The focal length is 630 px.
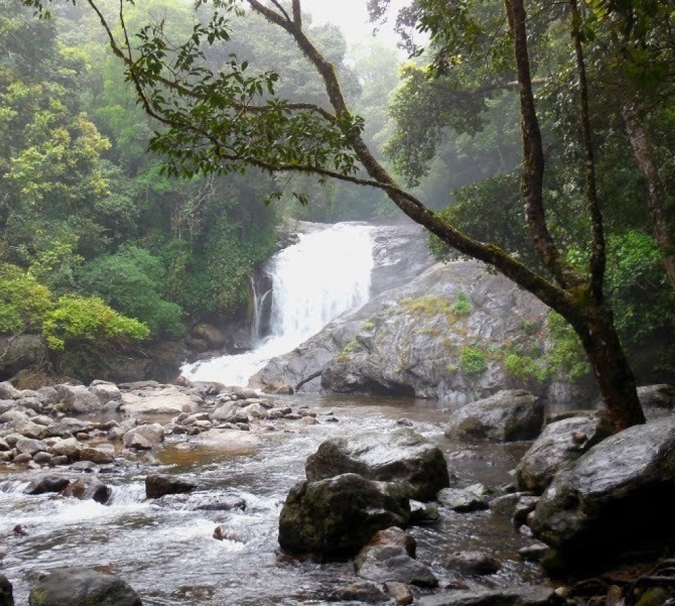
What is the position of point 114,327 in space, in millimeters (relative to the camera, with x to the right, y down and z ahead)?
(-7709, 836, 21641)

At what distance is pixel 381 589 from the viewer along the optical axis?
4.98 metres

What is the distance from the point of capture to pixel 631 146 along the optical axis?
1005 cm

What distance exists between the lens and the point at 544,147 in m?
16.0

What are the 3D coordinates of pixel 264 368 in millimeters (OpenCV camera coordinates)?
(-2852, 2558, 24625)

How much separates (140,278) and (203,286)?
17.9 feet

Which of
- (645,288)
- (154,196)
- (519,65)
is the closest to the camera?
(519,65)

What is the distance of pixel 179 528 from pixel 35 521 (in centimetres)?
175

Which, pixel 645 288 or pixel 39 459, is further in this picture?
pixel 645 288

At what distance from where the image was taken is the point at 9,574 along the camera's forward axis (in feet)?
17.8

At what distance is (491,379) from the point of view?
65.3ft

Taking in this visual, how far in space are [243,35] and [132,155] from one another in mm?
11499

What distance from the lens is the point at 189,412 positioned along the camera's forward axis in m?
16.8

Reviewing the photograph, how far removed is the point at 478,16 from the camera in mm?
14859

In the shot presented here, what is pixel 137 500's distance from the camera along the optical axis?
8102 mm

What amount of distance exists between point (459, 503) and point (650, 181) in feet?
19.0

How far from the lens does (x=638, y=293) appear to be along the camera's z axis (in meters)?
13.4

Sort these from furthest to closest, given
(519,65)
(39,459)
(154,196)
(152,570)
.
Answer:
(154,196)
(39,459)
(519,65)
(152,570)

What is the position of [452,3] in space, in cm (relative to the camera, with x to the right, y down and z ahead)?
(165, -429, 900)

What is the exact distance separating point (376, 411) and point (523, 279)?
36.5ft

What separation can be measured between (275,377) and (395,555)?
742 inches

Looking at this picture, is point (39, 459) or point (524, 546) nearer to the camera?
point (524, 546)
